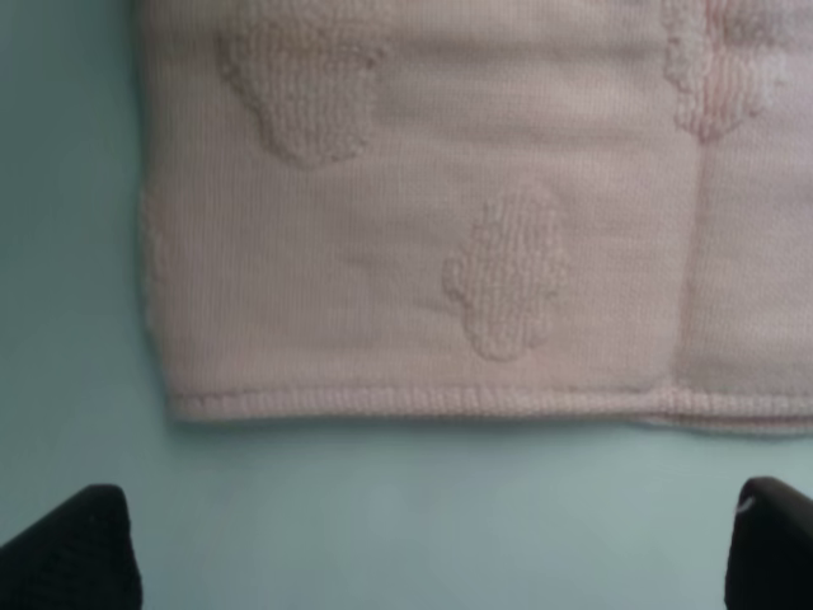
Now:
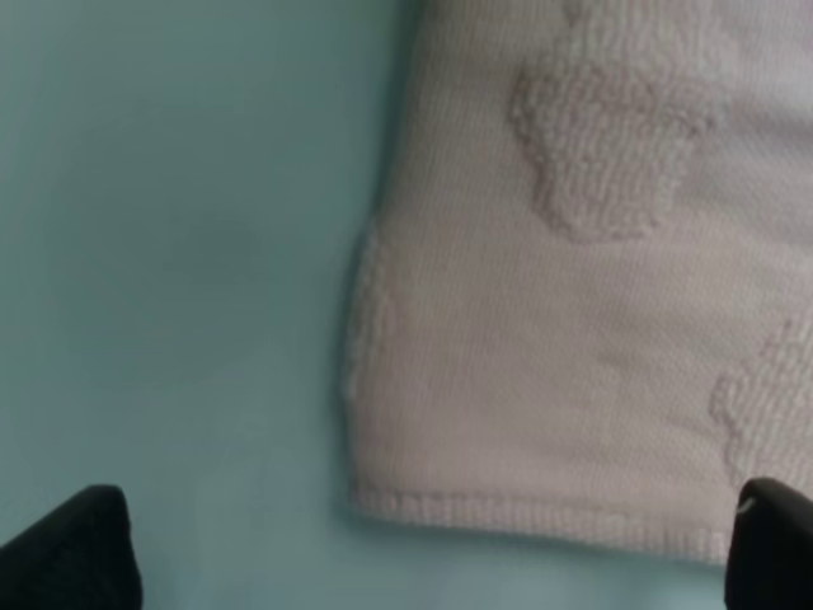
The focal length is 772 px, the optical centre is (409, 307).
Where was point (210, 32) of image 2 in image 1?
out of view
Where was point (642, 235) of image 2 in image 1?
[355, 154]
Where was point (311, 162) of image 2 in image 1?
[81, 138]
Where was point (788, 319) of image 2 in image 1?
[485, 204]
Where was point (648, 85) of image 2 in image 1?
[319, 30]
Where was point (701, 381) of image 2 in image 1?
[431, 266]
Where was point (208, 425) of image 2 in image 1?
[48, 371]
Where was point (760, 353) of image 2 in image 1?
[471, 235]
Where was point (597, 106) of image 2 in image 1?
[285, 53]
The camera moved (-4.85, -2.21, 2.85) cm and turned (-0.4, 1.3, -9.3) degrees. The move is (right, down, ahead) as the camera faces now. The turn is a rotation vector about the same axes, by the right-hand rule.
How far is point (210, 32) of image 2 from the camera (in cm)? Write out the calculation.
Match in image 1: out of view, so can't triangulate
Depth: about 12.8 cm
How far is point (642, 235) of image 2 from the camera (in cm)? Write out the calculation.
Match in image 1: (355, 154)
Lens distortion: small
Without the rotation = (355, 154) rotated by (0.4, -1.3, 9.3) degrees = (363, 140)
Shift in x = 363 - 642 = -279 px
Pixels from centre = 363 - 409 = -46 px
Depth = (focal length * move right - pixels from centre * move ahead) / shift = (772 * (-4.85) - (-46) * 2.85) / (-279) = (-3744.2 - (-131.1)) / (-279) = -3613.1 / (-279) = 13.0 cm
